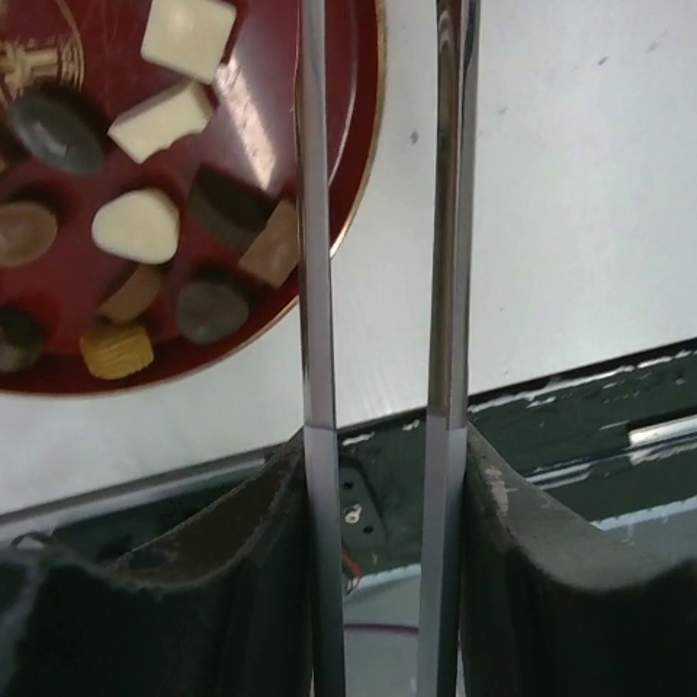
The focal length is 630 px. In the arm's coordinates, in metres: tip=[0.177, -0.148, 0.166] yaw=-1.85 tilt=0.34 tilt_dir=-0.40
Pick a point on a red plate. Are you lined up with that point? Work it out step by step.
Red plate: at (54, 39)
Where the gripper would land: (374, 208)
Error right in the image ≈ -0.120 m
Error up in the image ≈ 0.072 m
Image right, in the arm's axes = (cos(yaw), sin(yaw)) = (cos(-1.85), sin(-1.85)) = (-0.276, -0.961)
Image up, in the arm's axes = (-sin(yaw), cos(yaw)) = (0.961, -0.276)
Move = error right * image right + error up * image up = -0.120 * (-0.276, -0.961) + 0.072 * (0.961, -0.276) = (0.102, 0.095) m
Goal = tip + move = (0.177, -0.148) + (0.102, 0.095) = (0.279, -0.053) m
Distance to move = sqrt(0.102^2 + 0.095^2) = 0.139 m
Lined up (within 0.02 m)? 0.139 >= 0.02, so no
